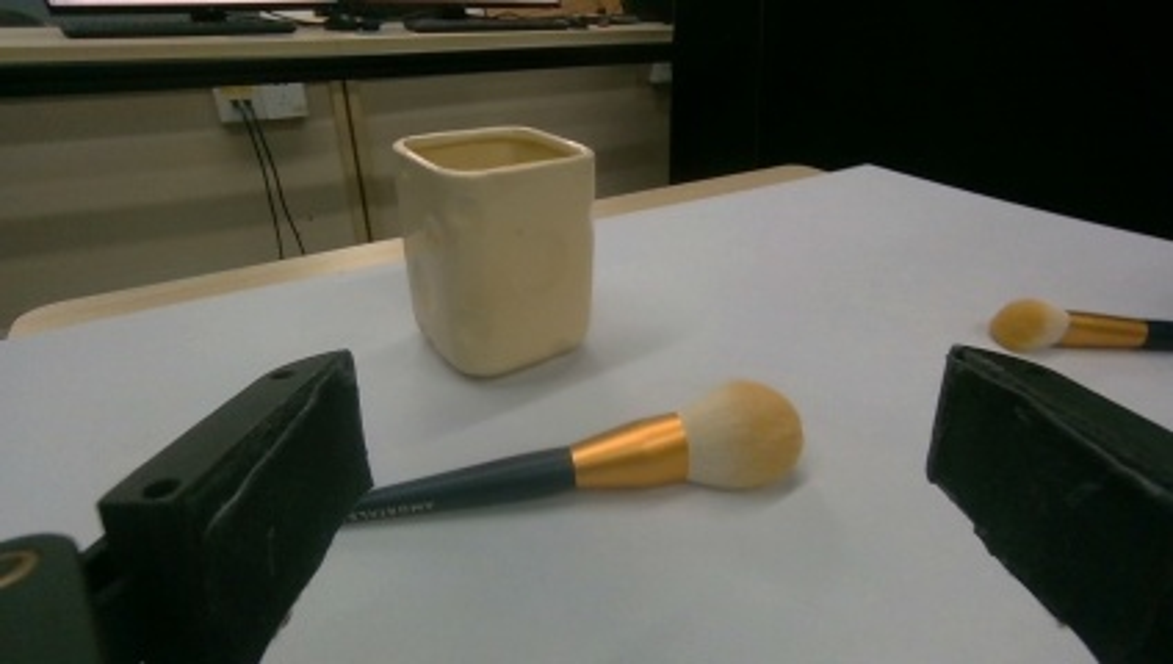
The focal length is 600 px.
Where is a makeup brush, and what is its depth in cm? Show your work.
Location: (726, 444)
Edge pixels: (435, 511), (798, 421)
Size in the image = √((798 - 435)² + (511 - 421)²) = 374 px
True size ≈ 14.9 cm
Depth = focal length · true size / size in the image = 600 · 14.9 / 374 = 23.9 cm
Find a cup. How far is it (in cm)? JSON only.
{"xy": [493, 183], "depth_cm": 25.7}
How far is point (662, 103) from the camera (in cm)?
191.7
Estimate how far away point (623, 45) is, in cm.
130.0
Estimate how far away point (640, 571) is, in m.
0.213
